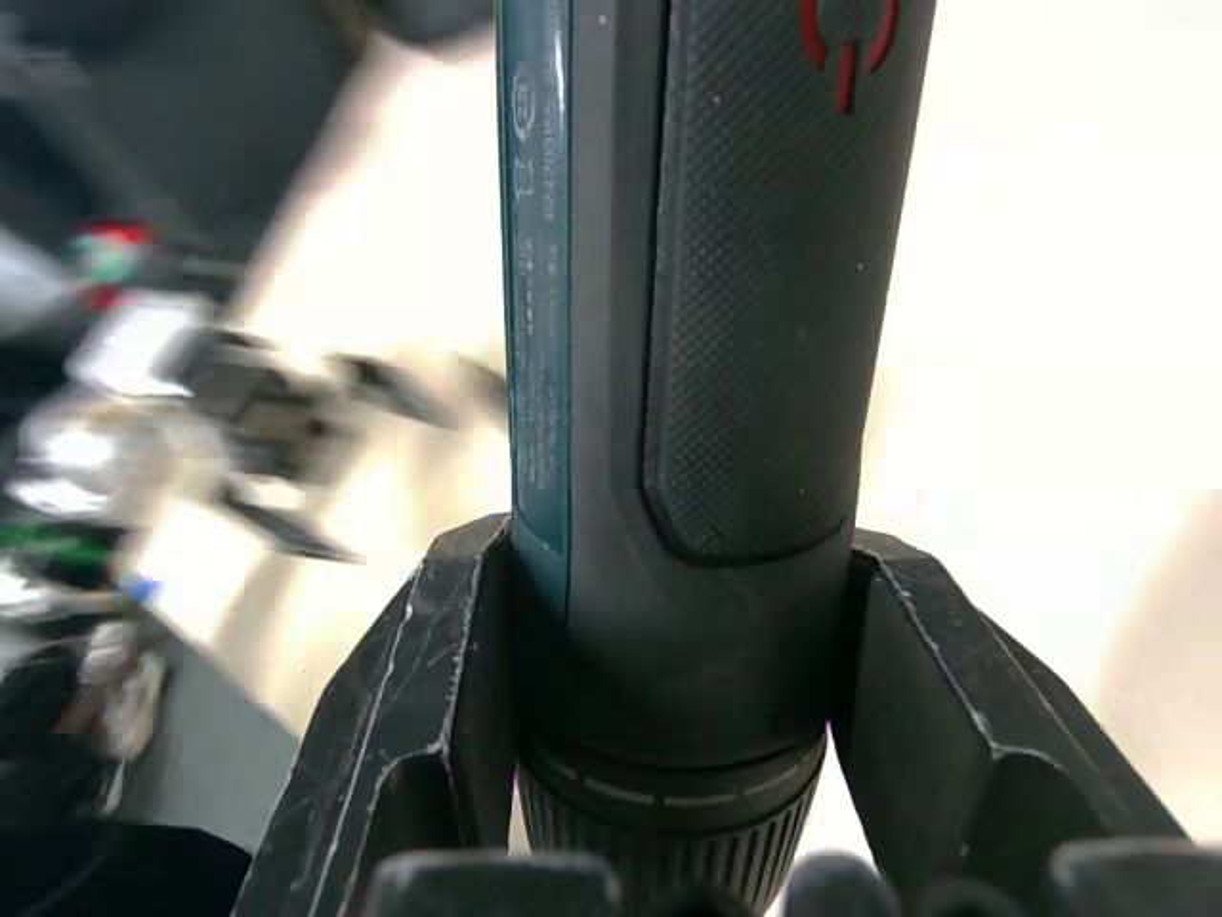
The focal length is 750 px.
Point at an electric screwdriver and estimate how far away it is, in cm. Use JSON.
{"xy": [707, 153], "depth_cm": 5.6}
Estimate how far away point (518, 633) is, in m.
0.078
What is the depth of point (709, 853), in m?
0.079
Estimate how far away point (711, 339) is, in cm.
6.0
